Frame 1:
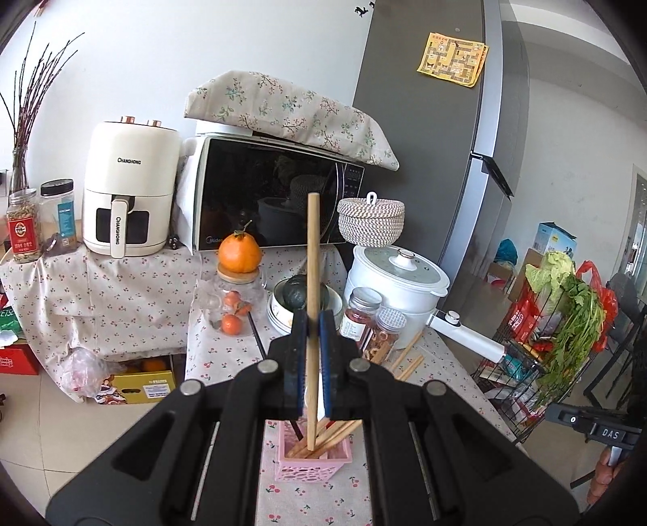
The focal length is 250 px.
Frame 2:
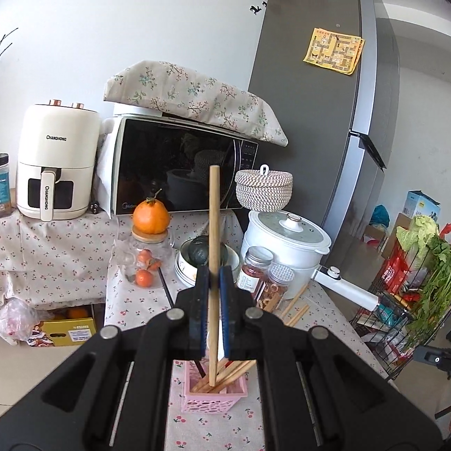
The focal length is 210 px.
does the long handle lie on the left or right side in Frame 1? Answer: left
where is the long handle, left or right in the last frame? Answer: left
